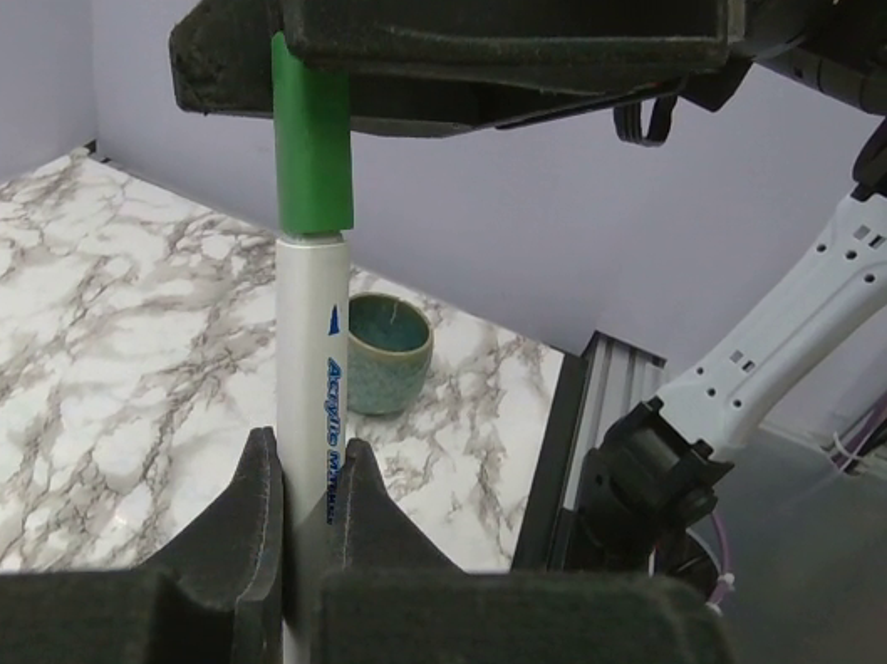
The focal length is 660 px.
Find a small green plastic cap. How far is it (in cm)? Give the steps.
Location: (311, 99)
Edges: (276, 135), (350, 132)
Apparent size = sqrt((350 - 276)**2 + (135 - 132)**2) = 74 px
Actual size ~ 1.1 cm
Distance from the camera = focal length * actual size / apparent size = 660 * 1.1 / 74 = 9.8 cm
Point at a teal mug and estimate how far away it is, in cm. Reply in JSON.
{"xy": [389, 356], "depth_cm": 58.2}
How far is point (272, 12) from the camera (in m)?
0.107
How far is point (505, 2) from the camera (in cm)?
9.6
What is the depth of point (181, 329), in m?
0.675
